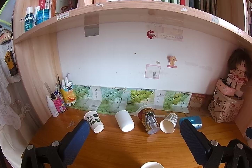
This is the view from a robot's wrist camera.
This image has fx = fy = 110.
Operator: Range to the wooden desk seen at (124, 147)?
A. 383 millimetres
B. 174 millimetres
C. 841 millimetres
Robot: A. 383 millimetres
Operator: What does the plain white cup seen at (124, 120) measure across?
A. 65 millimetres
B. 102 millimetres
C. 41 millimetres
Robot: A. 65 millimetres
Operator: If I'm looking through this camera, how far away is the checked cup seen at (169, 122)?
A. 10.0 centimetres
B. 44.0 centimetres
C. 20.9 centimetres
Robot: B. 44.0 centimetres
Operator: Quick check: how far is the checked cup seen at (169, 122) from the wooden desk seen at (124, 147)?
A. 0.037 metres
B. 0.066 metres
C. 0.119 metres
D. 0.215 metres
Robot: D. 0.215 metres
